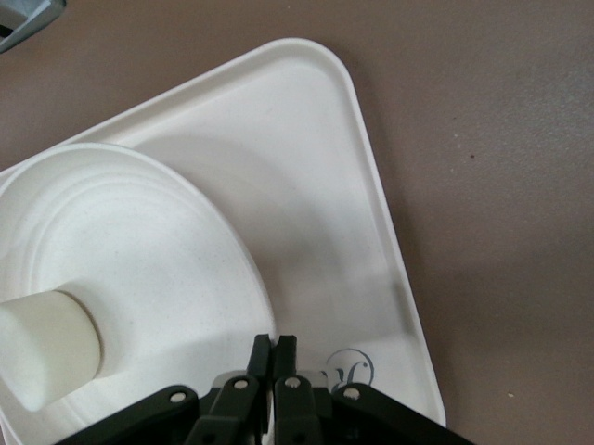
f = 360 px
Tell me the distance between the tray at 315,158 and the bun at 46,348. Roughly 16.1 cm.
depth of the plate at 139,241 Roughly 17.7 cm.
Give me the depth of the bun at 46,348. Roughly 17.2 cm.
camera to the tray at 315,158 distance pls Roughly 18.3 cm.
